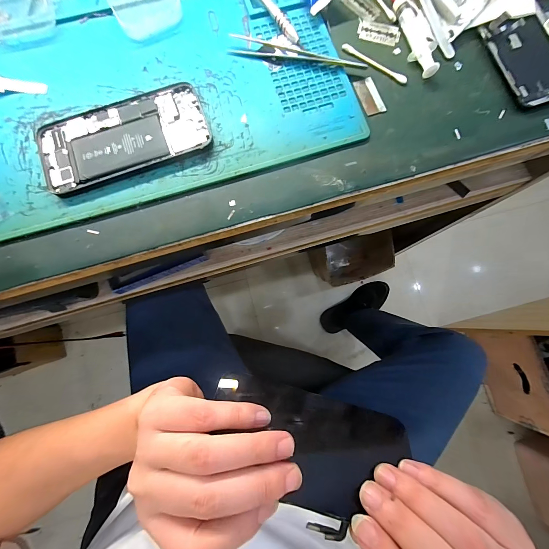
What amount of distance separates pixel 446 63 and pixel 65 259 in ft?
1.32

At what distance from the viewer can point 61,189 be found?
9.33 inches

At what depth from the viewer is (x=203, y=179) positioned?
246 millimetres

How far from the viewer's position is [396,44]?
0.28m

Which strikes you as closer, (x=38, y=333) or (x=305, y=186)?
(x=305, y=186)

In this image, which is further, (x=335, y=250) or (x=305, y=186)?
(x=335, y=250)

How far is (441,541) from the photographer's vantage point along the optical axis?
0.466ft

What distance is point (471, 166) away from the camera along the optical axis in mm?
266

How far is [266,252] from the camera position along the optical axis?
392mm

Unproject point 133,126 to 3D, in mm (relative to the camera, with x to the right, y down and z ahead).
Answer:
(-126, -132, 245)

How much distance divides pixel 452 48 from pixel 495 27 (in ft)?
0.14

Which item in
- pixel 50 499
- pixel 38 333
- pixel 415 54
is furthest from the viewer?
pixel 38 333

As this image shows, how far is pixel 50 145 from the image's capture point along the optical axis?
9.60 inches

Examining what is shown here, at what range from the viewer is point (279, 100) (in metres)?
0.26

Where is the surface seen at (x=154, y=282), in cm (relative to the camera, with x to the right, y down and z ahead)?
(-16.3, 1.1, 37.4)

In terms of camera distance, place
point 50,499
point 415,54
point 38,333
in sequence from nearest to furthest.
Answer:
point 50,499 < point 415,54 < point 38,333

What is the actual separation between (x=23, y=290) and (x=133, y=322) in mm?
235

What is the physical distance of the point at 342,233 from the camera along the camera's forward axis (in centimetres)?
40.5

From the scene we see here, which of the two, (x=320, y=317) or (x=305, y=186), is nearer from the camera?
(x=305, y=186)

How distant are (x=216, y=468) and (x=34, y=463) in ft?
0.62

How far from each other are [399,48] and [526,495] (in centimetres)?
128.1

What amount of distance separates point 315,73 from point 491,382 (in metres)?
1.09

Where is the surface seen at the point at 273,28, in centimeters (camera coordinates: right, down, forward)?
(-0.1, -24.5, 27.4)
